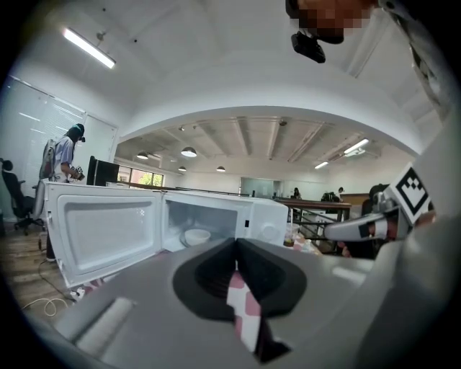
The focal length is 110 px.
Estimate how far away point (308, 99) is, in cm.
104.5
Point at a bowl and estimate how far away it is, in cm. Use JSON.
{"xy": [196, 236], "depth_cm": 38.8}
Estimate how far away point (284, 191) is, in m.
5.294
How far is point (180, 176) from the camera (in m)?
5.748
